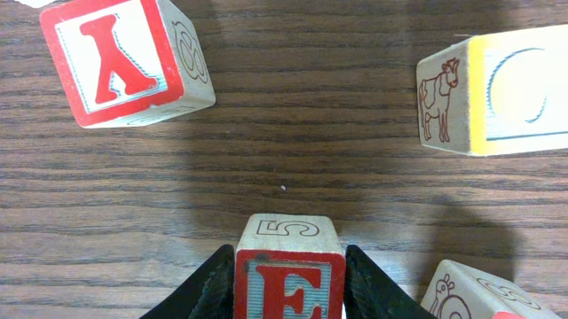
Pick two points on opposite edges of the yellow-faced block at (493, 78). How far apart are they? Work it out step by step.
True size ~ 2.9 cm
Edge pixels: (489, 34), (500, 154)
Size in pixels = sqrt((500 - 489)**2 + (154 - 34)**2) = 121 px
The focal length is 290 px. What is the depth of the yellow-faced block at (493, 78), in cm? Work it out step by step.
Distance from the camera = focal length * true size / size in pixels = 290 * 2.9 / 121 = 7.0 cm
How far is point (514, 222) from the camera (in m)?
0.10
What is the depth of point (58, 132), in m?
0.10
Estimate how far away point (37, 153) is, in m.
0.11
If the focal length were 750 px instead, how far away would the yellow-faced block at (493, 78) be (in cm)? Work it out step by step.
Distance from the camera = focal length * true size / size in pixels = 750 * 2.9 / 121 = 18.0 cm
